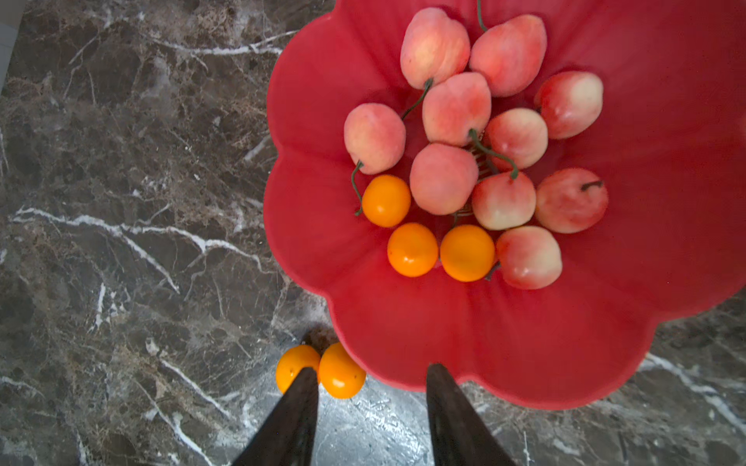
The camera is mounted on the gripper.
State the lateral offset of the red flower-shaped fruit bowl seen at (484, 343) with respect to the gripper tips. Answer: right: 6.3 cm
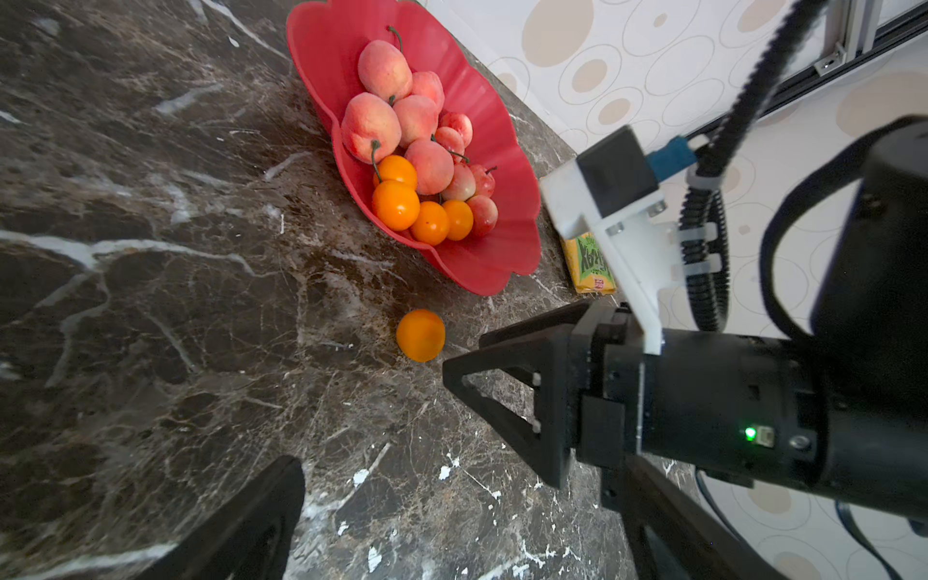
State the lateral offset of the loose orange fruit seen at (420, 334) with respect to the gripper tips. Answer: left: 2.5 cm
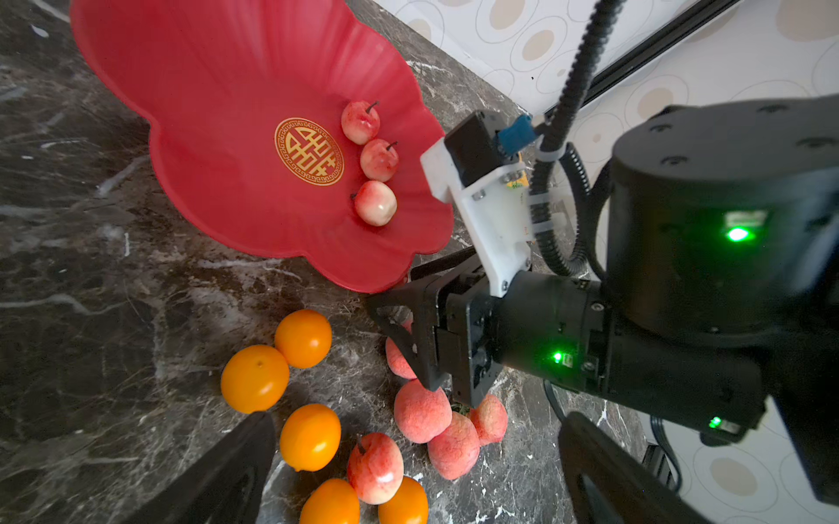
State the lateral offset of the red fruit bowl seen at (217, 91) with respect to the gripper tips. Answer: left: 14.0 cm
